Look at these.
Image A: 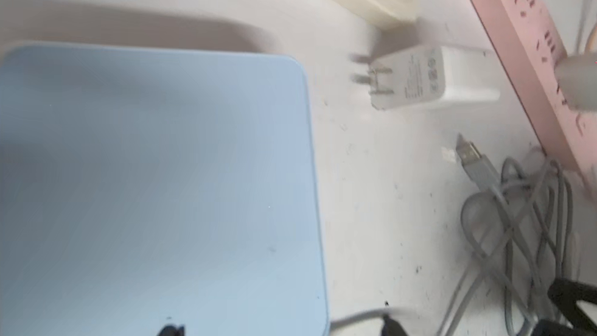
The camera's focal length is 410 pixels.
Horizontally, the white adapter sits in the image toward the right.
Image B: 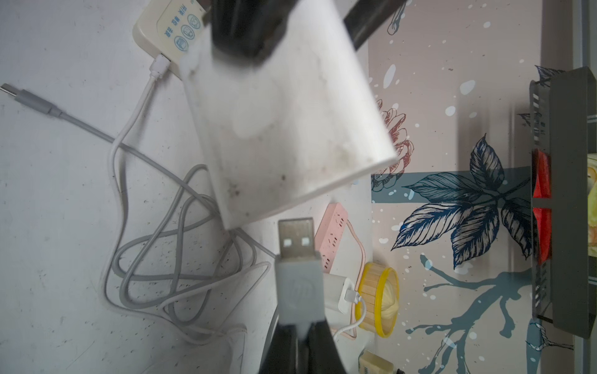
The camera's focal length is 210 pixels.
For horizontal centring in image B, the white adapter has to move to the right.
